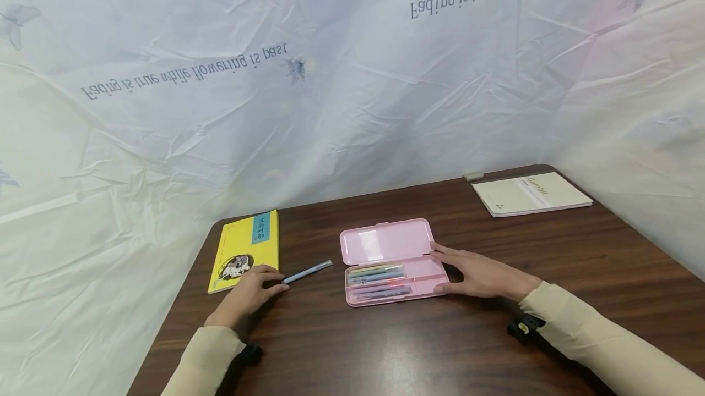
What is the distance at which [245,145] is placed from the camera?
0.591m

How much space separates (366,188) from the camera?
74.8 centimetres

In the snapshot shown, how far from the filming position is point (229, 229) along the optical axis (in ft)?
2.444

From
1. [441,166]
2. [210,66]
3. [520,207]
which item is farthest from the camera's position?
[441,166]

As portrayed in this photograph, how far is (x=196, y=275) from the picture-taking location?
633mm

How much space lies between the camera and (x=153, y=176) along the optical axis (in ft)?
1.974

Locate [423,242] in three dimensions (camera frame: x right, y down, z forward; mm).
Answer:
(153, 110, 541)

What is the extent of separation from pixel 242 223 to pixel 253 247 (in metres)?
0.123

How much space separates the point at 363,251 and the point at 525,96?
1.702 ft

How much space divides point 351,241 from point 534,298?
333mm

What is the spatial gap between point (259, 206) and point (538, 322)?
69.3cm

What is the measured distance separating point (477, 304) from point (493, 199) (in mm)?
291

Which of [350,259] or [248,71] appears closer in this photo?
[248,71]

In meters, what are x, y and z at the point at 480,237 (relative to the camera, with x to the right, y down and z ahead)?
(0.281, 0.100, 0.556)

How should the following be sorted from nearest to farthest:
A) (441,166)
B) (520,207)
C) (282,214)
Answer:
(520,207) < (441,166) < (282,214)

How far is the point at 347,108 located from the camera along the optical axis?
1.818 ft

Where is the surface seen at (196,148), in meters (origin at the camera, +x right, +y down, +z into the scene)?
(-0.350, -0.120, 0.575)

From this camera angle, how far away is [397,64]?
0.479 metres

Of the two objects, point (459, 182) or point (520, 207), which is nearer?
point (520, 207)

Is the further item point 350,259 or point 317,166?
point 317,166

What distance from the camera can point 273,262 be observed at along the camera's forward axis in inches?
23.73

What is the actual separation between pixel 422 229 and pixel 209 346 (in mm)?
445

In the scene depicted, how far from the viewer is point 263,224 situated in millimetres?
728
